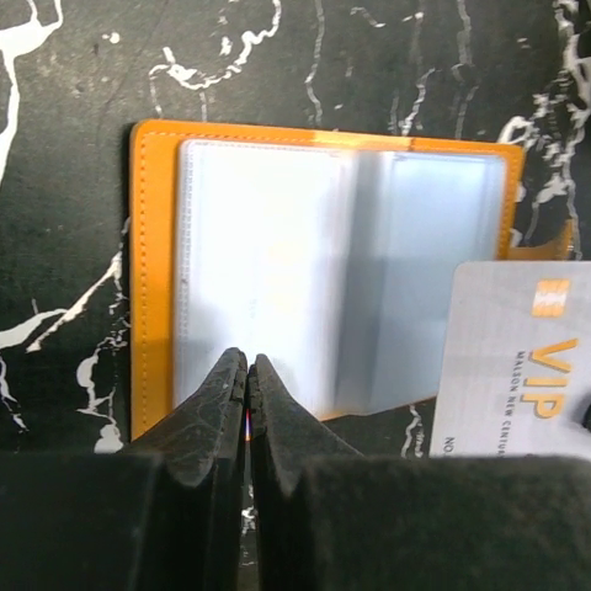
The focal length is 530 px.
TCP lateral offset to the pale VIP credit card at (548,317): Right by 3.3 inches.
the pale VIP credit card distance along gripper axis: 0.3 inches.
